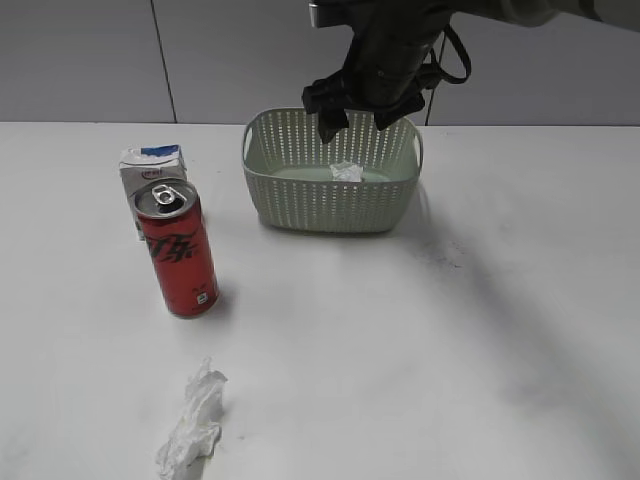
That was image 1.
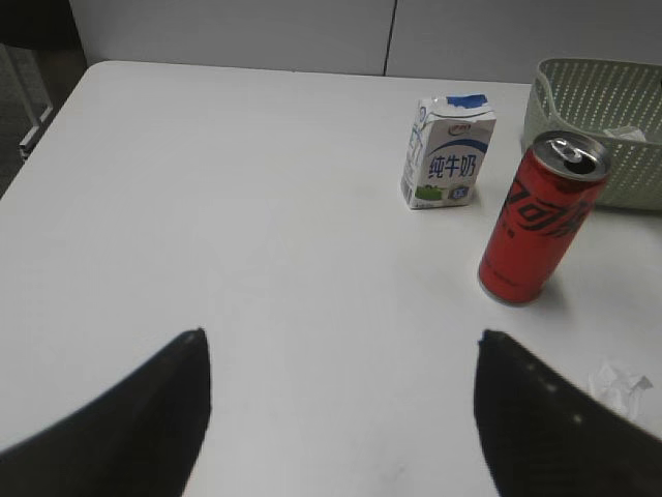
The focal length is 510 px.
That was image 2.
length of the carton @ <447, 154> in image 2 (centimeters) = 10.7
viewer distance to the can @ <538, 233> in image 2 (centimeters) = 36.7
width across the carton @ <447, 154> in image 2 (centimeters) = 6.8
